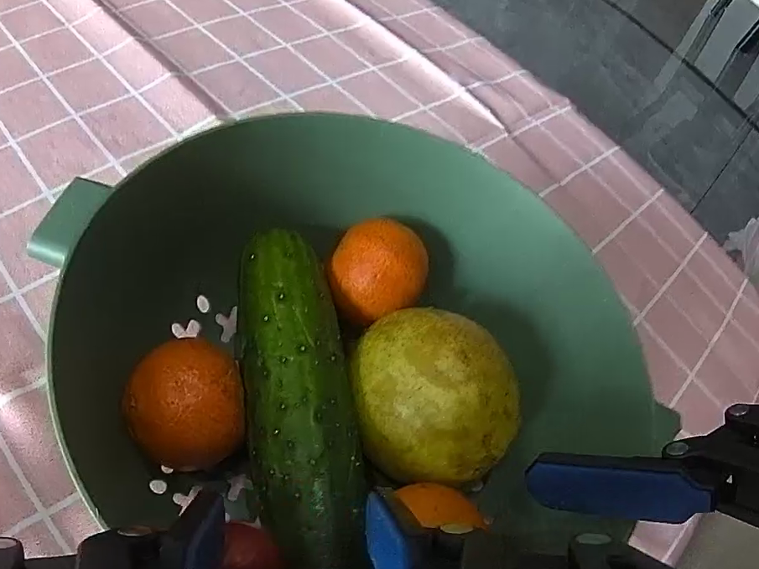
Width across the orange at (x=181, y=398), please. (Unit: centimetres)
The orange at (x=181, y=398): about 4.0 cm.
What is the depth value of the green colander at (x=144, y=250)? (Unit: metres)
I'd say 0.211 m.
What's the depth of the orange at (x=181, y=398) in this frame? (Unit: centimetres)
That's 20.1 cm.
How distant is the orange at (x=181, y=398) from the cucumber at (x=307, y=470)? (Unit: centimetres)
Straight line: 4.7 cm.
